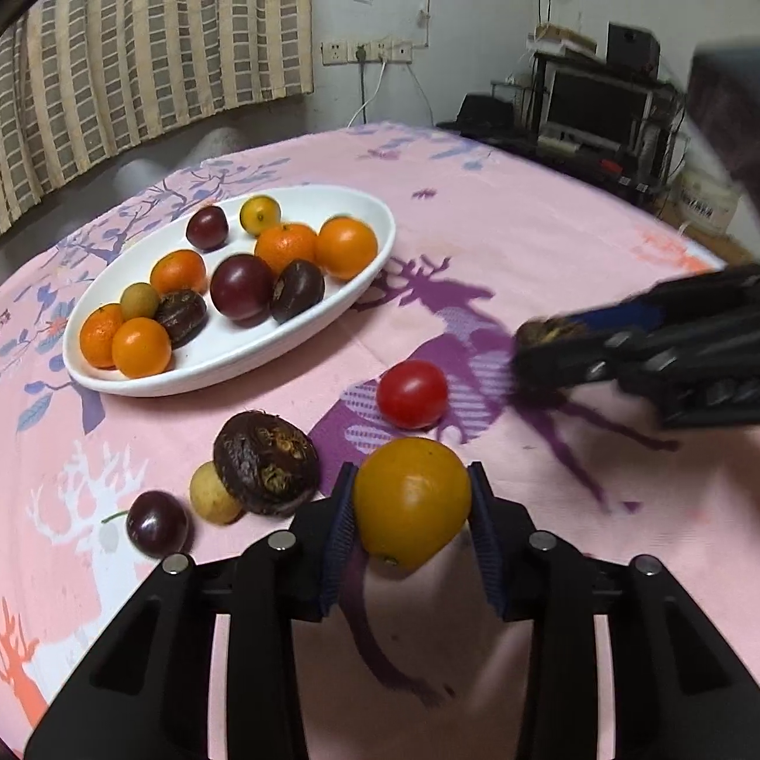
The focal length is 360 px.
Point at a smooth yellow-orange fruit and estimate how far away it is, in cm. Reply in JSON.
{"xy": [411, 503], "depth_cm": 9.4}
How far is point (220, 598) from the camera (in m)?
0.062
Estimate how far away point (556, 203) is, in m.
0.334
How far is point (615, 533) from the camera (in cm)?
12.6
